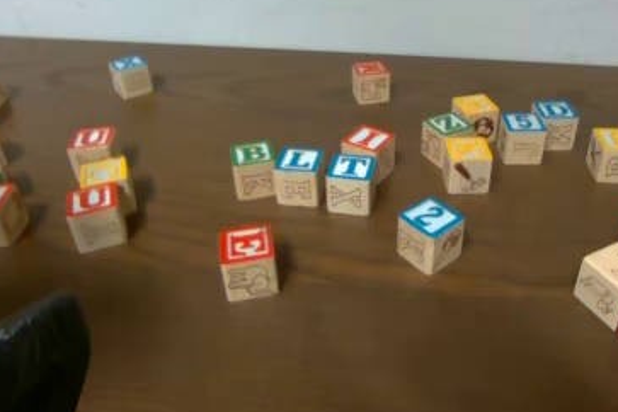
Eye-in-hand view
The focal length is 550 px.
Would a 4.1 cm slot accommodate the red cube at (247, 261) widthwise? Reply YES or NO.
YES.
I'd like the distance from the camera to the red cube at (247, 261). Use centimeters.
Maybe 30.4 cm.
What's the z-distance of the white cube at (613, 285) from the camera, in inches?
That's 11.3 in.
